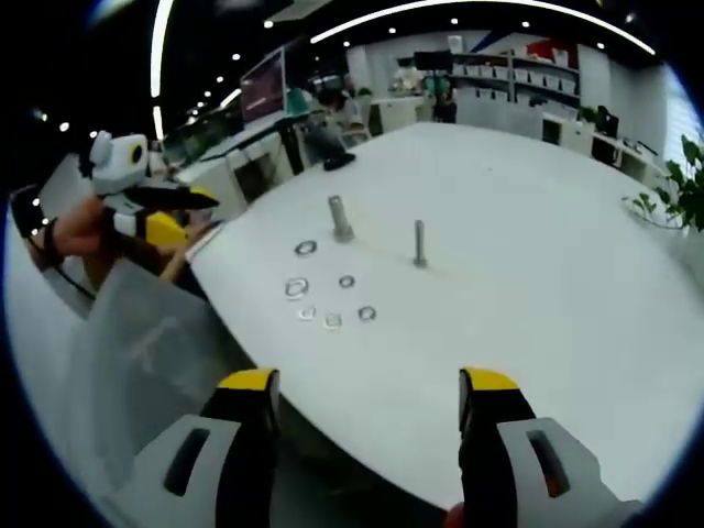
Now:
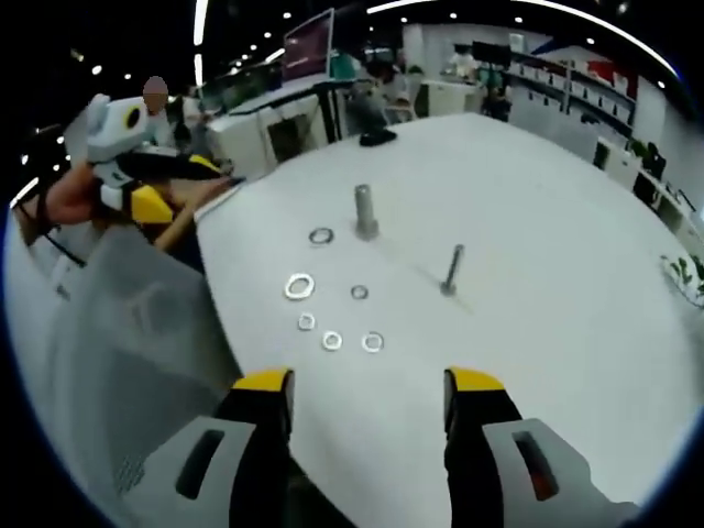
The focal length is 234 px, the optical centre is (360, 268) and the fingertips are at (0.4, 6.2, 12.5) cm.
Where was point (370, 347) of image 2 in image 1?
[365, 318]
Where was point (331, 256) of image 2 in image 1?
[318, 261]
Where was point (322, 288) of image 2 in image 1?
[315, 285]
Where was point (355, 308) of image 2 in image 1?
[346, 294]
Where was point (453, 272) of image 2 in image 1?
[421, 246]
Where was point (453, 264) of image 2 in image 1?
[418, 239]
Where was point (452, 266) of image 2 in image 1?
[418, 241]
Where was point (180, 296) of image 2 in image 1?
[189, 318]
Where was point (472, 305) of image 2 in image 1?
[444, 271]
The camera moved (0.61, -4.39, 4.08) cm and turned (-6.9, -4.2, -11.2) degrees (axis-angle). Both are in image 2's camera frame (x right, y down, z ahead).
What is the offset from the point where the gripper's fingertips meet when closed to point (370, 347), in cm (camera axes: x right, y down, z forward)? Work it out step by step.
Match in image 1: (365, 318)
Lens distortion: small
With the camera's turn undone = (365, 318) rotated by (6.9, 4.2, 11.2) degrees = (375, 291)
Disparity in y = 291 - 347 = -56 px
Pixels from centre = 291 - 268 = 23 px
Depth = (focal length * move down - pixels from centre * move ahead) / disparity = (234 * (-4.39) - 23 * 4.08) / (-56) = (-1027.26 - 93.84) / (-56) = -1121.1 / (-56) = 20.0 cm
Right of the camera ≈ 0.9 cm
Down from the camera ≈ 7.0 cm
From the fingertips = (right, down, depth) - fingertips = (0.9, 7.0, 20.0) - (0.4, 6.2, 12.5) = (0.5, 0.8, 7.5) cm
Between the fingers? no
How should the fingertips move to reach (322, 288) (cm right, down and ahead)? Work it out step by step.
Match in image 1: (315, 285)
Lens distortion: small
With the camera's turn undone = (315, 285) rotated by (6.9, 4.2, 11.2) degrees = (333, 250)
Disparity in y = 250 - 288 = -38 px
Pixels from centre = 250 - 268 = -18 px
Depth = (focal length * move down - pixels from centre * move ahead) / disparity = (234 * (-4.39) - (-18) * 4.08) / (-38) = (-1027.26 - (-73.44)) / (-38) = -953.82 / (-38) = 25.1 cm
Right of the camera = (x - centre x) * depth / focal length = (322 - 360) * 25.1 / 234 = -4.1 cm
Down from the camera = (y - centre y) * depth / focal length = (288 - 268) * 25.1 / 234 = 2.1 cm
From the fingertips = (right, down, depth) - fingertips = (-4.1, 2.1, 25.1) - (0.4, 6.2, 12.5) = (-4.5, -4.1, 12.6) cm
Between the fingers? no
